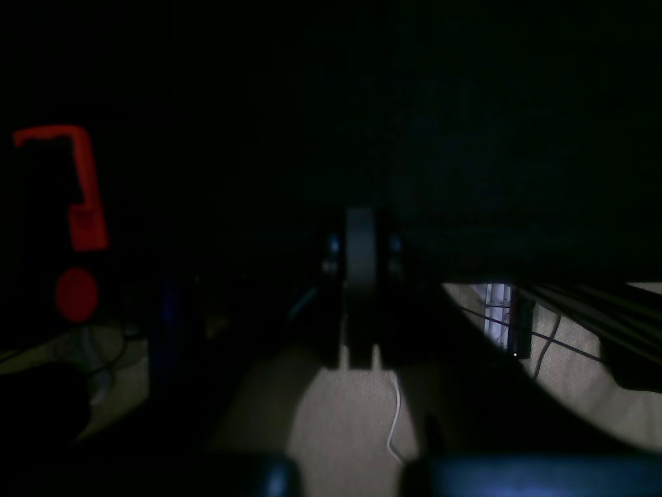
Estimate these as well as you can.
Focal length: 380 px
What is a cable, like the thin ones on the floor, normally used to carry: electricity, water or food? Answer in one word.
Electricity
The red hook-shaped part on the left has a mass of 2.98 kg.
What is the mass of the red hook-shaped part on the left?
2.98 kg
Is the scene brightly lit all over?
No, it's mostly dark.
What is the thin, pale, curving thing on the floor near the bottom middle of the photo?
It looks like a thin white cable.
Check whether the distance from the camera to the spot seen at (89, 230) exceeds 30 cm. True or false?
False
